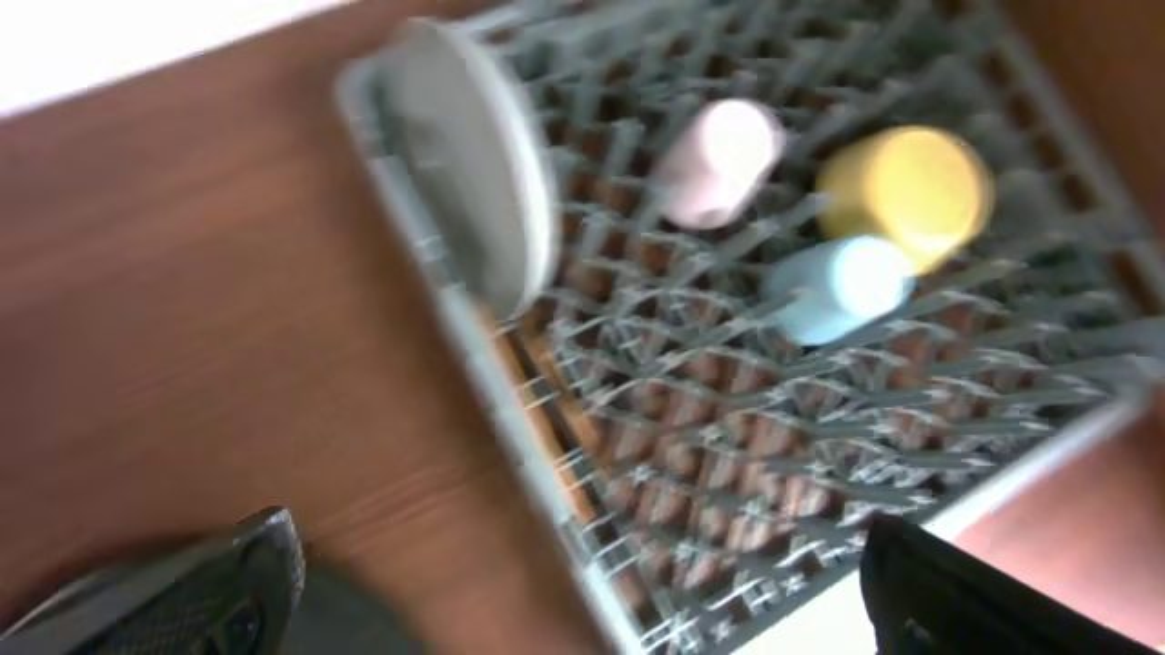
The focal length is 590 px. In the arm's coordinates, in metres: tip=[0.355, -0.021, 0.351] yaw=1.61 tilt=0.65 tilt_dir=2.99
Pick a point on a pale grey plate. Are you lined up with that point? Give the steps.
Pale grey plate: at (455, 173)
Going straight down, the gripper lands at: (510, 468)
Offset right in the picture ≈ -0.045 m
Offset up in the picture ≈ 0.195 m
Picture right, in the arm's axes = (cos(yaw), sin(yaw)) = (cos(1.61), sin(1.61)) = (-0.039, 0.999)
Picture up, in the arm's axes = (-sin(yaw), cos(yaw)) = (-0.999, -0.039)
Move = offset right * picture right + offset up * picture up = -0.045 * (-0.039, 0.999) + 0.195 * (-0.999, -0.039) = (-0.193, -0.053) m
New position = tip + move = (0.355, -0.021) + (-0.193, -0.053) = (0.162, -0.074) m
Length of the move = sqrt((-0.193)^2 + (-0.053)^2) = 0.200 m
Lined up (within 0.02 m)? 0.200 >= 0.02, so no
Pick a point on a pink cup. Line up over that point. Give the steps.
Pink cup: at (718, 155)
Going straight down, the gripper lands at: (510, 468)
Offset right in the picture ≈ 0.129 m
Offset up in the picture ≈ 0.210 m
Picture right, in the arm's axes = (cos(yaw), sin(yaw)) = (cos(1.61), sin(1.61)) = (-0.039, 0.999)
Picture up, in the arm's axes = (-sin(yaw), cos(yaw)) = (-0.999, -0.039)
Move = offset right * picture right + offset up * picture up = 0.129 * (-0.039, 0.999) + 0.210 * (-0.999, -0.039) = (-0.215, 0.121) m
New position = tip + move = (0.355, -0.021) + (-0.215, 0.121) = (0.140, 0.100) m
Length of the move = sqrt((-0.215)^2 + 0.121^2) = 0.247 m
Lined up already (within 0.02 m)? 0.247 >= 0.02, so no
